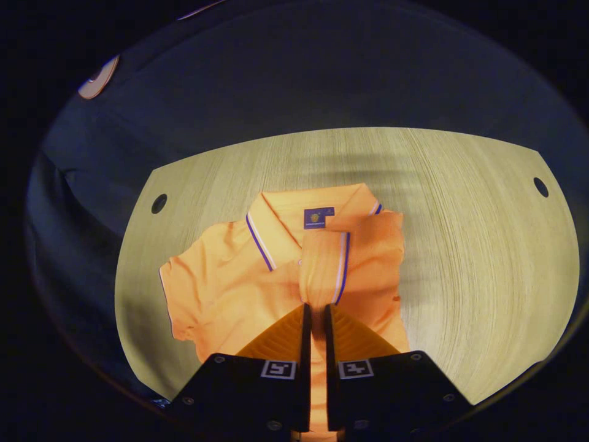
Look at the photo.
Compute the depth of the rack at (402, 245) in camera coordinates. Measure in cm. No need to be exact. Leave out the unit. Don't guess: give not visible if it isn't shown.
not visible
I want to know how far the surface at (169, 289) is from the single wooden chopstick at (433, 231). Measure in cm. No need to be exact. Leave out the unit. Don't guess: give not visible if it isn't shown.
not visible
